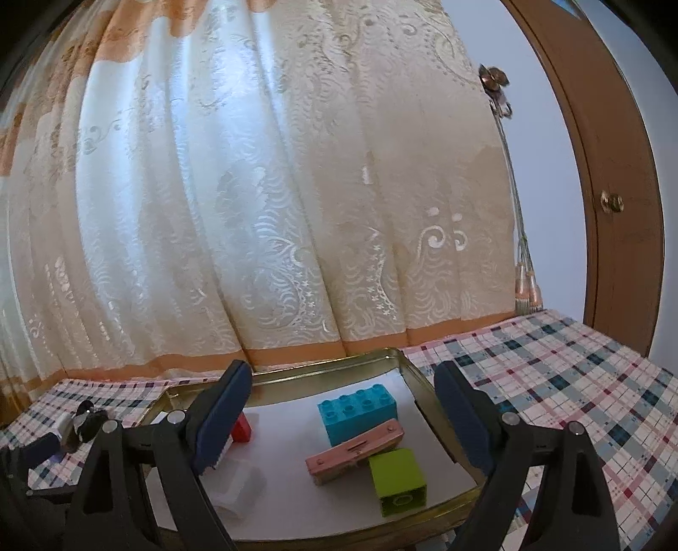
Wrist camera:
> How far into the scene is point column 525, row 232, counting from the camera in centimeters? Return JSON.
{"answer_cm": 39.5}
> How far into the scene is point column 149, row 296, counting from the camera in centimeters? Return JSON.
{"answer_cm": 36.3}
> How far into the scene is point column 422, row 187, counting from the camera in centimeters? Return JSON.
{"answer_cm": 30.8}
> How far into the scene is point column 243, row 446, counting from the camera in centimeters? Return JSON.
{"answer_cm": 21.5}
